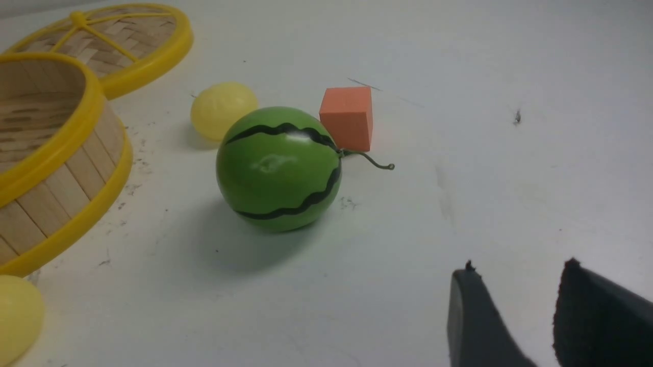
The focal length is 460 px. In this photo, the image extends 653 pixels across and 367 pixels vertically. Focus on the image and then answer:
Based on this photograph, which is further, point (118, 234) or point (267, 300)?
point (118, 234)

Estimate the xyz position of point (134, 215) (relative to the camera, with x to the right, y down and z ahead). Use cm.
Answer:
(-14.5, 1.7, 33.4)

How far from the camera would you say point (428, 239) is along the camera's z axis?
0.285 metres

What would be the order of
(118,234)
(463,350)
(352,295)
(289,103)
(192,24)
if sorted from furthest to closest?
(192,24) → (289,103) → (118,234) → (352,295) → (463,350)

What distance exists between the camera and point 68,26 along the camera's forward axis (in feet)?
1.687

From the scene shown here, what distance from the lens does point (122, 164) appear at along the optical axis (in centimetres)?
36.0

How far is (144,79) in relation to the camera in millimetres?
468

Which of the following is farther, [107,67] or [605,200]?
[107,67]

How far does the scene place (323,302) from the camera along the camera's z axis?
0.859ft

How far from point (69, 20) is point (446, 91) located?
43.7 cm

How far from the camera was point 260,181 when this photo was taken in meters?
0.256

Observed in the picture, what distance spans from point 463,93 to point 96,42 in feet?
1.245

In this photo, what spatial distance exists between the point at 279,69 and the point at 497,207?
0.876 feet

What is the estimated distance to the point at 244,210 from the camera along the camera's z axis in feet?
0.882

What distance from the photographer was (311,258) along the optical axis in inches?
11.26

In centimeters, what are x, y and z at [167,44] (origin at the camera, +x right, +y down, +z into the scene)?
(-17.9, -15.7, 49.3)

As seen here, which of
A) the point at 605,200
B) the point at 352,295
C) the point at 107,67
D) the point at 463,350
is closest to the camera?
the point at 463,350

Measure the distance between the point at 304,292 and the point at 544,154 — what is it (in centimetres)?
19.4

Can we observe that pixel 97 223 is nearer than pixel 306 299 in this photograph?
No

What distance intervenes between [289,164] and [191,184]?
4.99 inches

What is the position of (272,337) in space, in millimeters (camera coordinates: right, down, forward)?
(-34, 79, 250)

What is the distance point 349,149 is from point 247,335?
6.29 inches

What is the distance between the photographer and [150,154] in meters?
0.386
